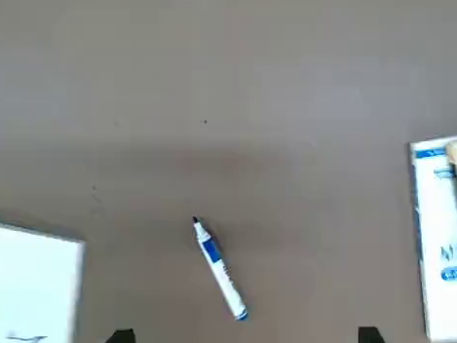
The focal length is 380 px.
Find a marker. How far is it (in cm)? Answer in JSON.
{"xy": [220, 269], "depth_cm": 44.0}
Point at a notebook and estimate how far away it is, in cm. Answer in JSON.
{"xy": [12, 298], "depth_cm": 46.1}
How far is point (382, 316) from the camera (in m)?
0.46
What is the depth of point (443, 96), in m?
0.41
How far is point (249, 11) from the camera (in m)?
0.41
